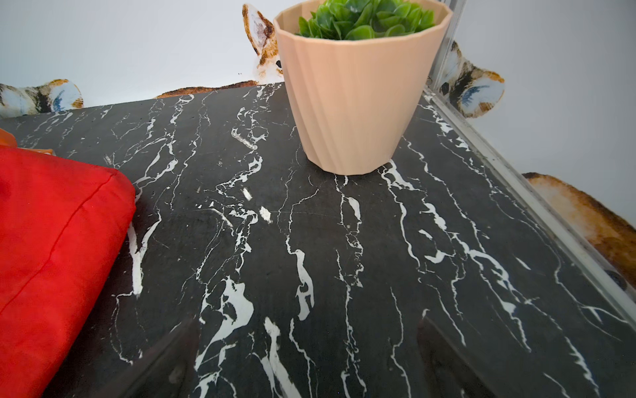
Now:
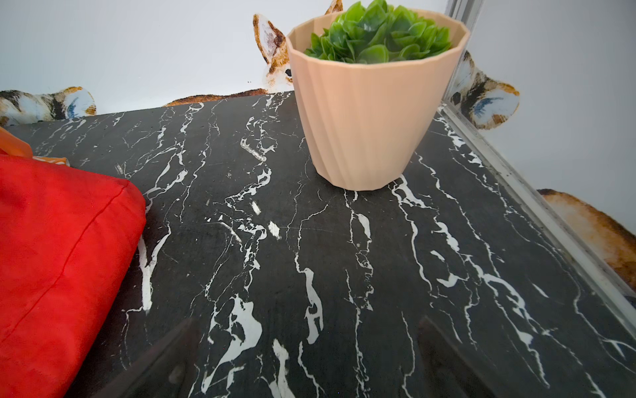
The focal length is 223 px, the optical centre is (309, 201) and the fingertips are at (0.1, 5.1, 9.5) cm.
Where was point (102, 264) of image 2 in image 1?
[90, 249]
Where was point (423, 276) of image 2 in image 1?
[411, 254]
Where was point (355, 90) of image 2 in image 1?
[342, 68]
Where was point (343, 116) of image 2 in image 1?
[330, 96]
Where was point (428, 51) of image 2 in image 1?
[413, 31]
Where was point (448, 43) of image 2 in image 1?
[432, 24]
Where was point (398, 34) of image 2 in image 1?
[383, 15]
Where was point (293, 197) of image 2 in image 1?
[284, 183]
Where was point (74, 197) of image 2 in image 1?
[60, 184]
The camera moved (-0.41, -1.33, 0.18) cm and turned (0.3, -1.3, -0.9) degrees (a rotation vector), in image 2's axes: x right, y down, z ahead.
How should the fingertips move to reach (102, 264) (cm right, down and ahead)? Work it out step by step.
Match in image 1: (90, 249)
Lens distortion: small
Without the rotation = (90, 249) rotated by (-0.3, 1.3, 0.9) degrees = (99, 246)
Parallax in y = 246 - 264 = -18 px
Pixels from centre = 246 - 201 = 45 px
Depth = (focal length · move down - pixels from centre · move ahead) / parallax = (223 · (-1.33) - 45 · 0.18) / (-18) = (-296.59 - 8.1) / (-18) = -304.69 / (-18) = 16.9 cm
Right of the camera ≈ -15.7 cm
Down from the camera ≈ 4.4 cm
From the fingertips = (right, down, depth) - fingertips = (-15.7, 4.4, 16.9) - (0.1, 5.1, 9.5) = (-15.8, -0.7, 7.4) cm
Between the fingers? no
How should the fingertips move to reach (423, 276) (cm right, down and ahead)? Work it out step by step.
Match in image 1: (411, 254)
Lens distortion: small, but non-square pixels can throw off triangulation
Estimated depth ≈ 17.6 cm
Right of the camera ≈ 9.0 cm
Down from the camera ≈ 5.5 cm
From the fingertips = (right, down, depth) - fingertips = (9.0, 5.5, 17.6) - (0.1, 5.1, 9.5) = (8.9, 0.4, 8.1) cm
Between the fingers? no
